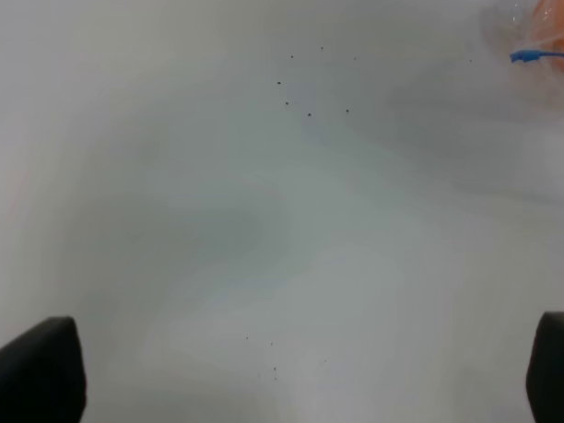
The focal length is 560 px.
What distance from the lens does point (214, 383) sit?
1.210ft

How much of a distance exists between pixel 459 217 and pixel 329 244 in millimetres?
96

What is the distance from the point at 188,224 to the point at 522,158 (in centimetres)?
25.2

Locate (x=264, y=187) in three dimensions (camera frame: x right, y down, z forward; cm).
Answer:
(-1.3, -1.8, 41.6)

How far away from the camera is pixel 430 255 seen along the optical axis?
396mm

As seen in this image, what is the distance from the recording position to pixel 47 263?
0.40 m

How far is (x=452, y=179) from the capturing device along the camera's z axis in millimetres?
416

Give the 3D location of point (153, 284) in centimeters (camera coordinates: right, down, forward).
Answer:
(-9.0, 5.1, 39.3)

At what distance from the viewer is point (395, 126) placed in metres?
0.43

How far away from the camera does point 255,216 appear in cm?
40.8

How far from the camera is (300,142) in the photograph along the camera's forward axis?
1.406ft

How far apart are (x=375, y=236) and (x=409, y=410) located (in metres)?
0.12

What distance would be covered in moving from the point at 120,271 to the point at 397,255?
19.6cm

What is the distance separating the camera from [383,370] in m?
0.37

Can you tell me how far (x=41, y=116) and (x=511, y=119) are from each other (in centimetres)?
36.3

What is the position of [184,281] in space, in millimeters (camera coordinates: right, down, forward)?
(-68, 49, 393)

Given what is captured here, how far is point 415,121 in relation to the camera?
0.43 meters

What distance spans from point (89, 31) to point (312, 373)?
32.5 cm
